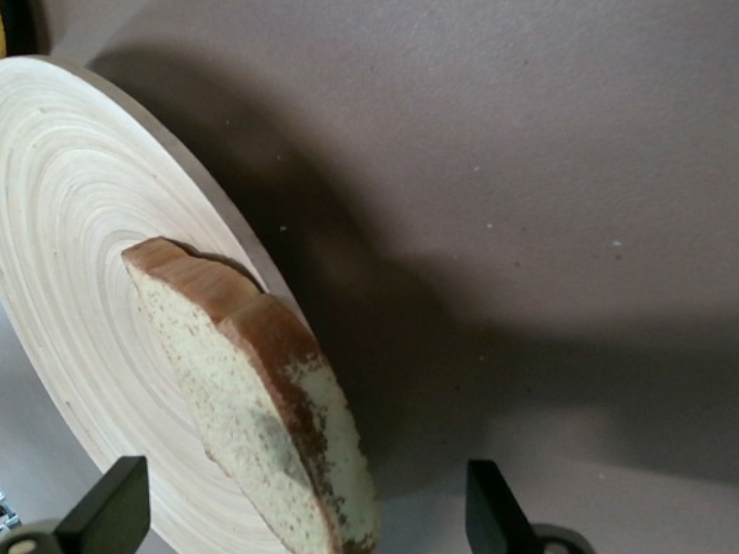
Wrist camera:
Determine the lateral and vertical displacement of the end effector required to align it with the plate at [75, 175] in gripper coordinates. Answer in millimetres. 115 mm to the left / 95 mm up
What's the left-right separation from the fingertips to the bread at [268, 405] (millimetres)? 10 mm to the left
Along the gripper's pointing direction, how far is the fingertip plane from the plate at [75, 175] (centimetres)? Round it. 10 cm
